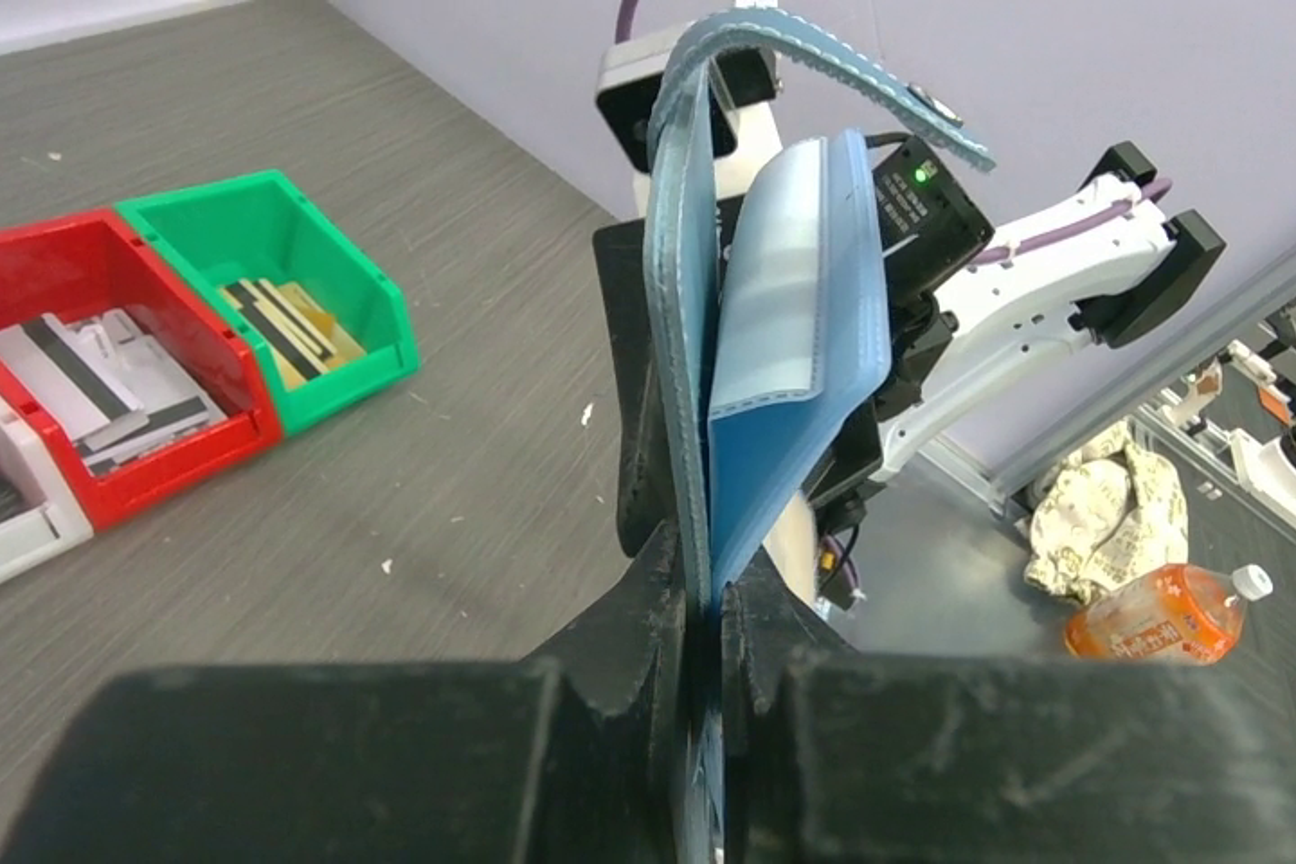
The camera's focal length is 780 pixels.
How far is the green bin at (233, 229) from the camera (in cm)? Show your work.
Real span ≈ 18.4 cm
Edges: (208, 184), (367, 394)
Apparent span = √((367 - 208)² + (394 - 184)²) = 263 px
Distance = focal length × real span / apparent span = 780 × 18.4 / 263 = 54.6 cm
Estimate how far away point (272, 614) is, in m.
0.487
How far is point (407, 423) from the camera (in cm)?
61.4
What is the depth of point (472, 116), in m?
0.890
